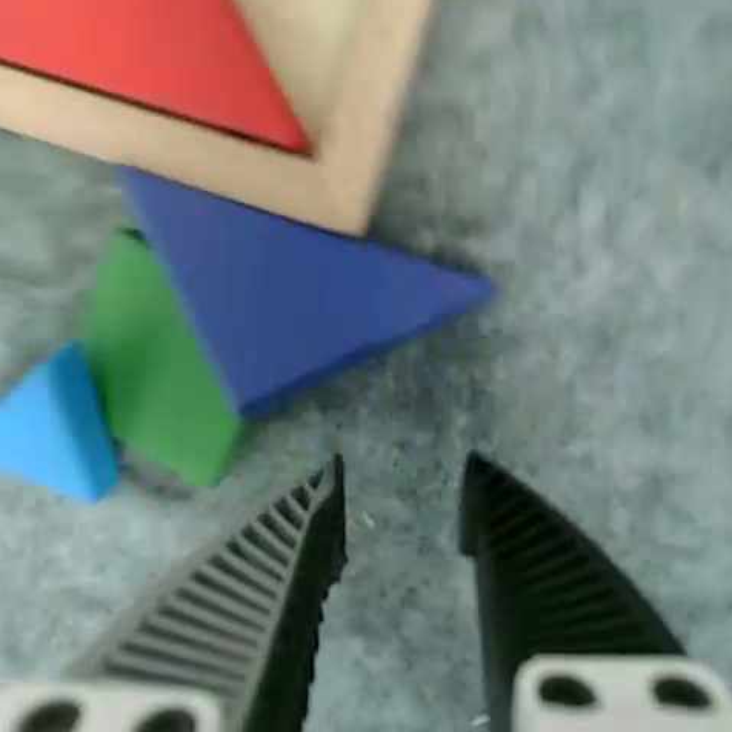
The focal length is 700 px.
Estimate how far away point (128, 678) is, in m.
0.074
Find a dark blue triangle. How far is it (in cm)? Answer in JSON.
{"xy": [294, 302], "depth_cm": 10.3}
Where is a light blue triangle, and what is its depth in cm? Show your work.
Position in the image: (48, 431)
Endpoints: (10, 390), (107, 493)
Size in the image = sqrt((107 - 10)^2 + (493 - 390)^2) = 141 px
Real size: about 2.5 cm
Depth = focal length * real size / size in the image = 700 * 2.5 / 141 = 12.4 cm
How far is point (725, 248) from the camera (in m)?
0.110
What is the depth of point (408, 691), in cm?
14.0
